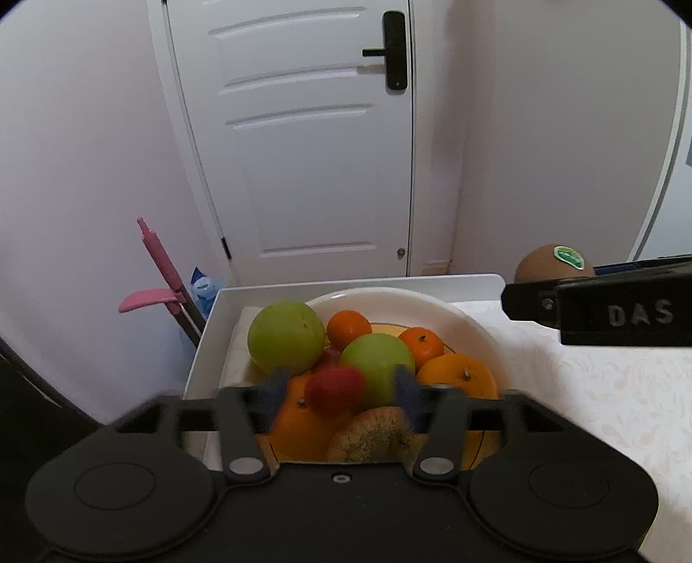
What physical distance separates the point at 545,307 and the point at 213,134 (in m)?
1.131

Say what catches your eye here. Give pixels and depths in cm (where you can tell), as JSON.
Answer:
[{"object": "white tray", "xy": [203, 346], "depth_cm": 23.8}, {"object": "small red fruit", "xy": [334, 389]}, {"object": "floral tablecloth", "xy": [606, 381], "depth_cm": 21.7}, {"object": "white door", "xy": [312, 151], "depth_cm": 101.1}, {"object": "white fruit bowl", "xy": [476, 320]}, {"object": "brown fruit", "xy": [376, 439], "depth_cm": 14.8}]

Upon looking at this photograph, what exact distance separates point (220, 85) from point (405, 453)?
110.7 centimetres

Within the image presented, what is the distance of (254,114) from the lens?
903 mm

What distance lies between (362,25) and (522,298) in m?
1.003

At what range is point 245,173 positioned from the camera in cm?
105.3

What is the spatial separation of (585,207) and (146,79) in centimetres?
118.7

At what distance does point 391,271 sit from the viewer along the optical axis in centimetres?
139.6

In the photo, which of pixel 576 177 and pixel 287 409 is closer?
pixel 287 409

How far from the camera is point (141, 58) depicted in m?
0.623

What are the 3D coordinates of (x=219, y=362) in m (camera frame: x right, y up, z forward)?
(-0.102, -0.052, 0.252)

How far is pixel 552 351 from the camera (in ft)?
0.816

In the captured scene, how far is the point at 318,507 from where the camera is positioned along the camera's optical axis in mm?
50

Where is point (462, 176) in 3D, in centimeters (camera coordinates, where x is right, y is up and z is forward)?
(44.1, 45.3, 106.4)

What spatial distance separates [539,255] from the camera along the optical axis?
143mm

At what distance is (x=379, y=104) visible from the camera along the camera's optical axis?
0.893m

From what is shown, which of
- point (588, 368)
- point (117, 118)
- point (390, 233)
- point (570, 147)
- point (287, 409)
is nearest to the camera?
point (287, 409)

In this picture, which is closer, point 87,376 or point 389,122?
point 87,376
